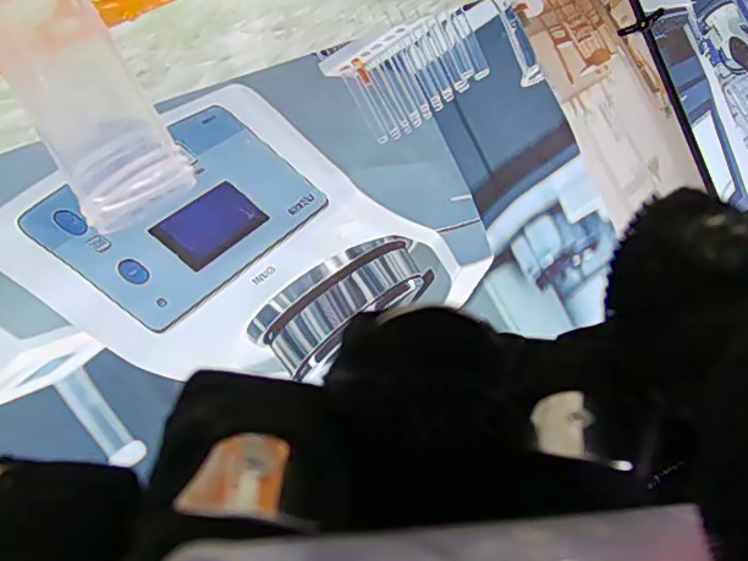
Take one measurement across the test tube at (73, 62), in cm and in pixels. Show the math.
True span ~ 2.7 cm
Edges: (17, 97), (111, 40)
Span in pixels = sqrt((111 - 17)**2 + (97 - 40)**2) = 110 px
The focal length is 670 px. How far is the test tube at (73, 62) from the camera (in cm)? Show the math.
Depth = focal length * true span / span in pixels = 670 * 2.7 / 110 = 16.4 cm
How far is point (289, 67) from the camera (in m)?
0.865
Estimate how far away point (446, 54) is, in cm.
112.8
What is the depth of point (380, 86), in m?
0.998
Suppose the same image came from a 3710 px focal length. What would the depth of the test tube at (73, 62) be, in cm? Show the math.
Depth = focal length * true span / span in pixels = 3710 * 2.7 / 110 = 91.1 cm
